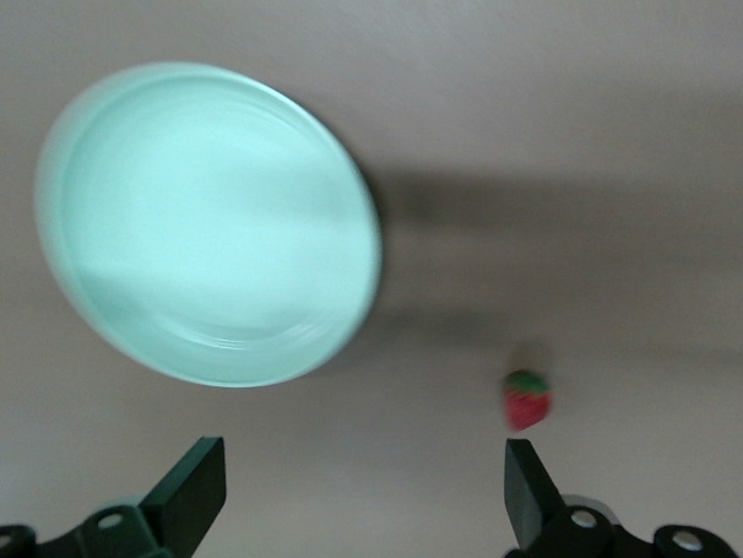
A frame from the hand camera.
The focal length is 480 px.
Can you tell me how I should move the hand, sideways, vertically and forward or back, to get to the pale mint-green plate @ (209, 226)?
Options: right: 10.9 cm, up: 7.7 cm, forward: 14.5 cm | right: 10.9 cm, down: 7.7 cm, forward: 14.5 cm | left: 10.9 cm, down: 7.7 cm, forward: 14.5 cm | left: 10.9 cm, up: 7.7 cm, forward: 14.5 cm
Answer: left: 10.9 cm, up: 7.7 cm, forward: 14.5 cm
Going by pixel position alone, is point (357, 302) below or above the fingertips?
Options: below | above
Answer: above
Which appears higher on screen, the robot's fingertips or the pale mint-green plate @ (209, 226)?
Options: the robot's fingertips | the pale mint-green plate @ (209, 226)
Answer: the pale mint-green plate @ (209, 226)
